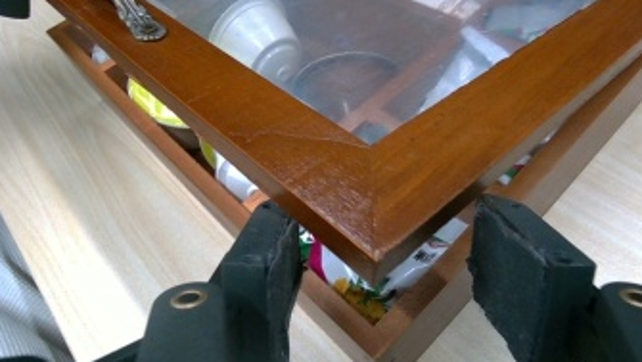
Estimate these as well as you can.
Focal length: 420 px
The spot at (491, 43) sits 0.168 metres from the camera.
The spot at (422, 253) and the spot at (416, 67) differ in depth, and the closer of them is the spot at (422, 253).
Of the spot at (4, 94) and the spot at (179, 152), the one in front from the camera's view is the spot at (179, 152).
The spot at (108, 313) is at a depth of 0.188 metres.
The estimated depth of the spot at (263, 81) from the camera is 0.115 metres.
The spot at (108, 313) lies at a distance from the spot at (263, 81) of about 0.138 metres.
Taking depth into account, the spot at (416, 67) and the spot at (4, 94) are 0.299 metres apart.
